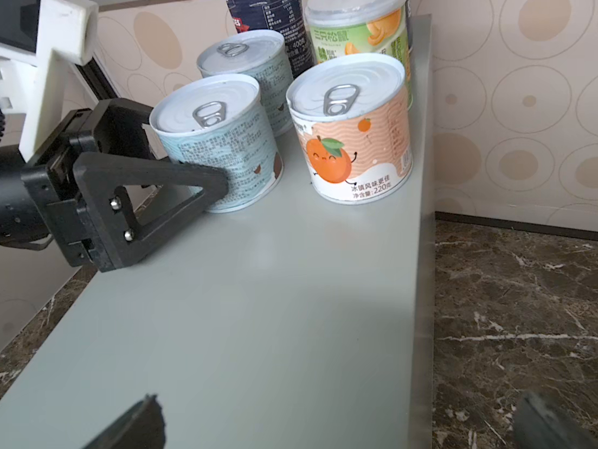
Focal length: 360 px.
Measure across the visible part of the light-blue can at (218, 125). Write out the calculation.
Actual span ~ 9.4 cm
Endpoints: (192, 82), (260, 197)
Span in the image = sqrt((260 - 192)**2 + (197 - 82)**2) = 134 px
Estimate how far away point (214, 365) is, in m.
0.177
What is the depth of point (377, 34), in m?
0.252
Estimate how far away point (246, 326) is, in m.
0.189
